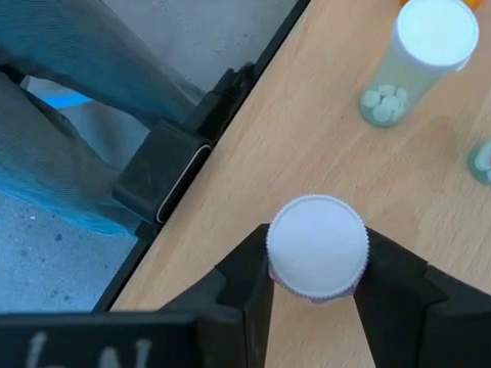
> If the robot grabbed at the view's centre and missed the small white-capped bottle at pixel (434, 37), which way should the next attempt move, right or left?
Right
> Is the white cap at pixel (318, 243) the wrong answer to 'which is more to the left in this image, the white cap at pixel (318, 243) or the small white-capped bottle at pixel (434, 37)?'
No
